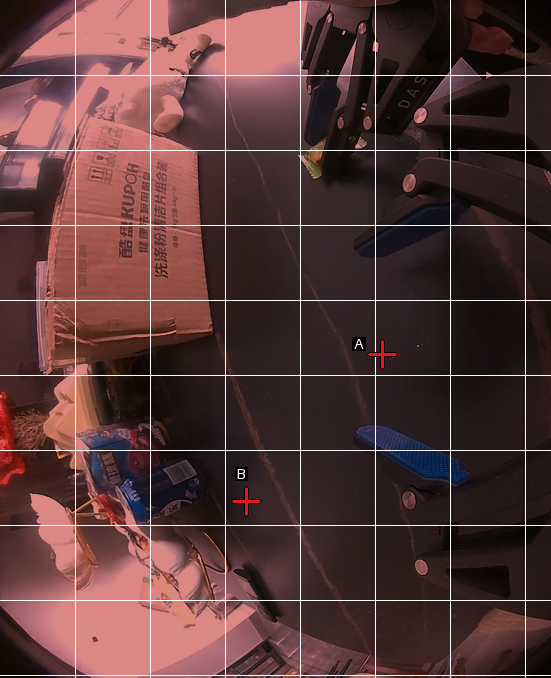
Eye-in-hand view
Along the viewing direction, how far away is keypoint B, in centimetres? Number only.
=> 25.1
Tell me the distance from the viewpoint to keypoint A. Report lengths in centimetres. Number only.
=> 15.5
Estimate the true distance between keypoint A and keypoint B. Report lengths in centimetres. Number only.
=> 22.2
